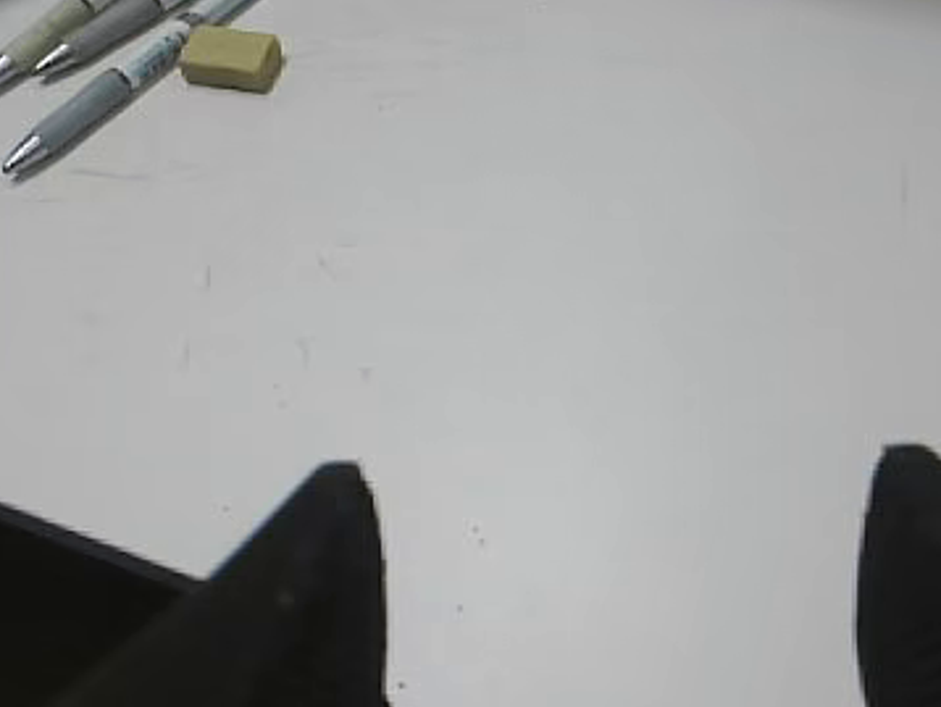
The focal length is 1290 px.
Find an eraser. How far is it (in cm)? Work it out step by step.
Position in the image: (219, 59)
Edge pixels: (185, 53), (282, 64)
Apparent size = sqrt((282 - 185)^2 + (64 - 53)^2) = 98 px
Actual size ≈ 3.6 cm
Depth = focal length * actual size / apparent size = 1290 * 3.6 / 98 = 47.4 cm
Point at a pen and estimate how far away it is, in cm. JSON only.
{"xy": [124, 80], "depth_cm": 48.7}
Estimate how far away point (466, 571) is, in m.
0.37
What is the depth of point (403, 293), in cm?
43.0
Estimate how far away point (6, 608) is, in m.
1.11
